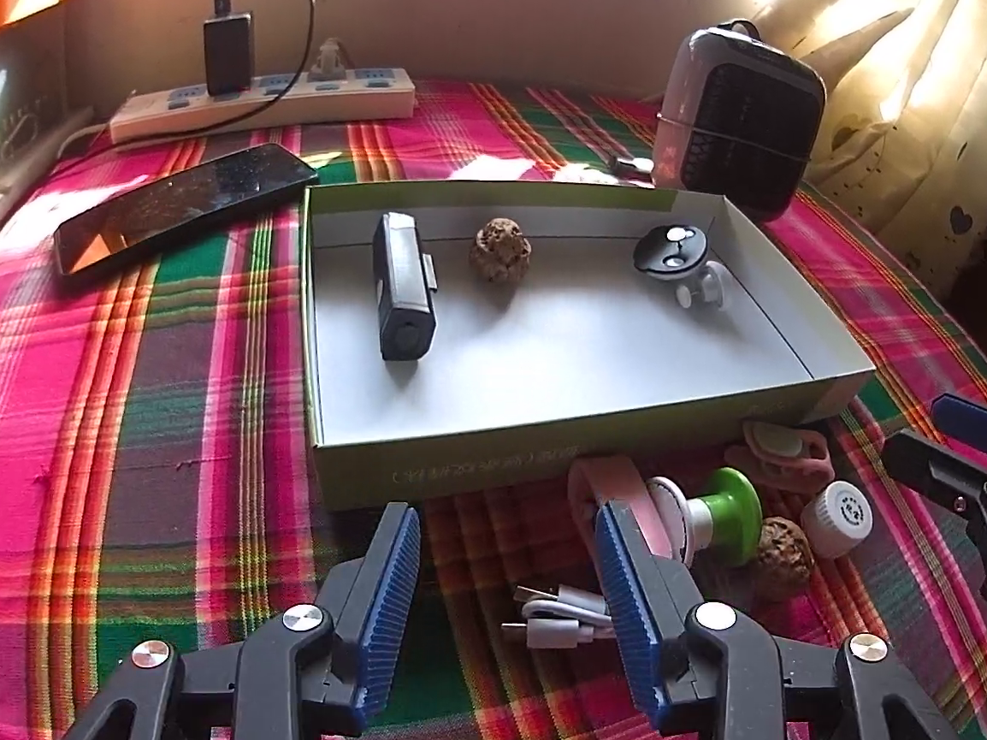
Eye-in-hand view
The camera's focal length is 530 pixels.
Query: A list of the two items meant to run from right to left was accidentally written left to right. Which item heads that mistaken list, the phone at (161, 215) or the white power strip?
A) the phone B) the white power strip
Result: A
Query: A crop window is centered on the brown wrinkled walnut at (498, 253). To re-center it on the pink clip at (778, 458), which way should it slide, left or right?
A) left B) right
Result: B
Query: Which vertical line of a 3x3 composition grid lies farther from the phone: left or right?
A) right B) left
Result: A
Query: Seen by the camera, which item is not farther right, the white power strip or the pink clip?
A) the pink clip B) the white power strip
Result: B
Query: If the phone and the white power strip were lined up directly in front of the lens without changing how far each is from it, which would be at least partly hidden, the phone or the white power strip?
A) the phone B) the white power strip
Result: B
Query: Using the usual image convention with the origin at the top-left corner, which has a smaller row index: the white power strip or the pink clip?
A) the pink clip B) the white power strip
Result: B
